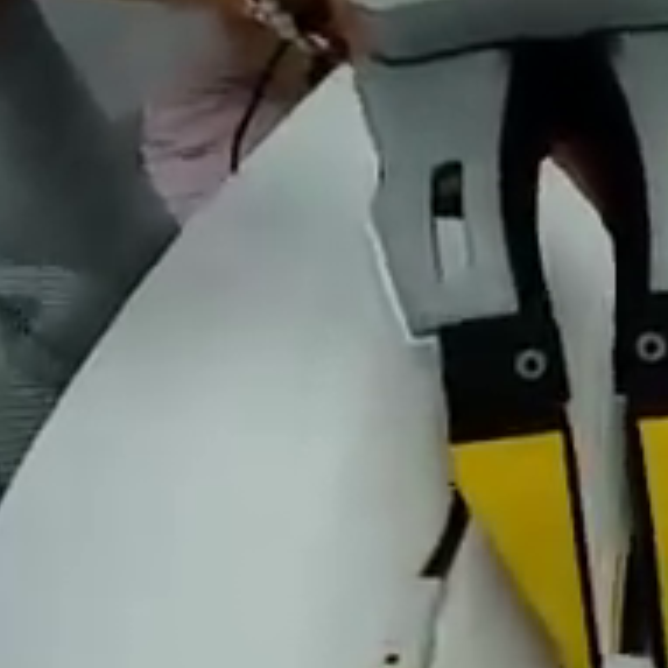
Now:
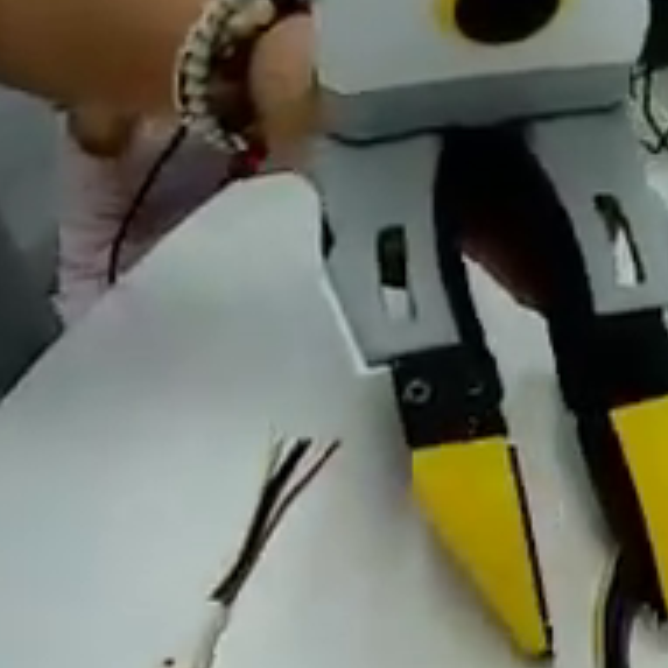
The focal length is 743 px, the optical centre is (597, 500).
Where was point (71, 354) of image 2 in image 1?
[189, 254]
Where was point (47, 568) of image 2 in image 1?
[200, 513]
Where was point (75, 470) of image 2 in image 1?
[216, 393]
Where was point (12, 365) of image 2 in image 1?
[116, 267]
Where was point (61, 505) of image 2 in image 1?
[205, 436]
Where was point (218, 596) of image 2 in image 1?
[418, 553]
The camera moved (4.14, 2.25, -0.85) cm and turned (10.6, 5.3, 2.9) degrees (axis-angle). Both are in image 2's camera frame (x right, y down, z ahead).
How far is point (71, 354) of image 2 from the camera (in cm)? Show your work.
Match in image 1: (189, 254)
Lens distortion: too large to triangulate
Depth by eye ≈ 28.7 cm
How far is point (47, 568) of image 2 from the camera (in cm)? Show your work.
Match in image 1: (200, 513)
Lens distortion: too large to triangulate
Depth by eye ≈ 18.1 cm
